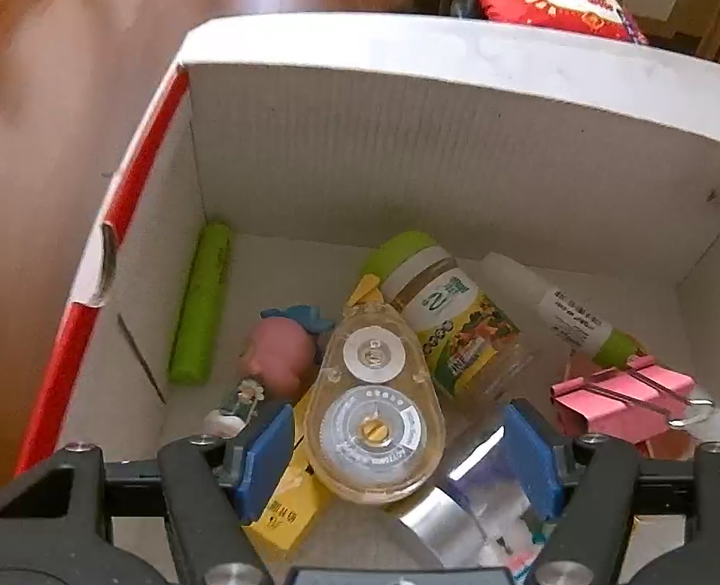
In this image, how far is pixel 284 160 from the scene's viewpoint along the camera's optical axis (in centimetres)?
25.4

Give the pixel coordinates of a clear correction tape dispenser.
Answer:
[375, 407]

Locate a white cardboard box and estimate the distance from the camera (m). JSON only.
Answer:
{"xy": [481, 136], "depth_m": 0.234}

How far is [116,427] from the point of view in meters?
0.179

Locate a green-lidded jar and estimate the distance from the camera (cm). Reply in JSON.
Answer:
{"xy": [448, 318], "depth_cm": 22.9}

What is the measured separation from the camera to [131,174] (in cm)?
17.6

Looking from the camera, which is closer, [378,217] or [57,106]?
[378,217]

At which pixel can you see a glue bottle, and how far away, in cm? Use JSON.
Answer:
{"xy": [564, 309], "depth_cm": 24.0}

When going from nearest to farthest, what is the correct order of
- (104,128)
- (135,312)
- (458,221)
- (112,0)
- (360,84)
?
1. (135,312)
2. (360,84)
3. (458,221)
4. (104,128)
5. (112,0)

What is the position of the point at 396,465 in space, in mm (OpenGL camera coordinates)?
(12, -61, -193)

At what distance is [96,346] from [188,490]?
89 mm

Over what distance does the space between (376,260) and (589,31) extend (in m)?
0.852

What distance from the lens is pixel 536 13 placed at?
867 mm

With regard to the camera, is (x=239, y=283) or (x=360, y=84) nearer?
(x=360, y=84)

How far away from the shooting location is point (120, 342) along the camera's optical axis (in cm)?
17.8

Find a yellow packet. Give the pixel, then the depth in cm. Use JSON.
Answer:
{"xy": [285, 510], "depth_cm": 19.3}

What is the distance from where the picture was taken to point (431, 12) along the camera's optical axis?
5.911 feet

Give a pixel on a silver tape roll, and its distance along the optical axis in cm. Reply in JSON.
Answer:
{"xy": [466, 498], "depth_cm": 19.5}

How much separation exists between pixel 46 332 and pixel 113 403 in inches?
42.39

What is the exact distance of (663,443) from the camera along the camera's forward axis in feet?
0.716

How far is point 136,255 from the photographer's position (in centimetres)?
18.6

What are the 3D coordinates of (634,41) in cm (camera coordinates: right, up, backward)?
(50.4, 46.7, -88.4)
